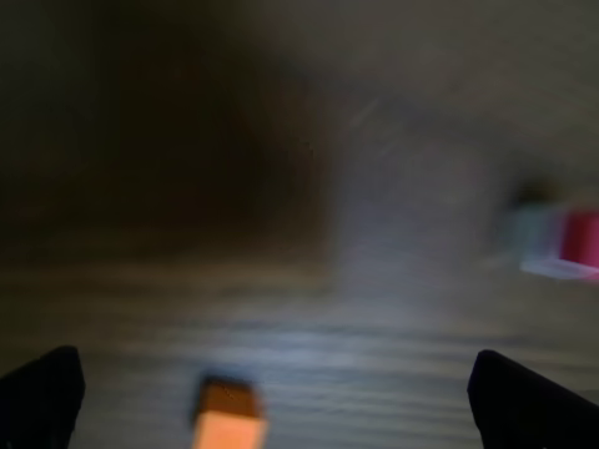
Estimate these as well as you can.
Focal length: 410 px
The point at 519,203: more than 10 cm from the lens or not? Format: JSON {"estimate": true}
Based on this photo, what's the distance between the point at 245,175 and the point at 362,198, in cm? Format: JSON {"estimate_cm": 5.3}
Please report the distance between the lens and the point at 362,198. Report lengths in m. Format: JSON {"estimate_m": 0.183}
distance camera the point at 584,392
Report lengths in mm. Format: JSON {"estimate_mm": 215}
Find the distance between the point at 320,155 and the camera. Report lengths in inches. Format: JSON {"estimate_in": 7.0}
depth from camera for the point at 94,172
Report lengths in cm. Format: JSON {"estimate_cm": 16.1}
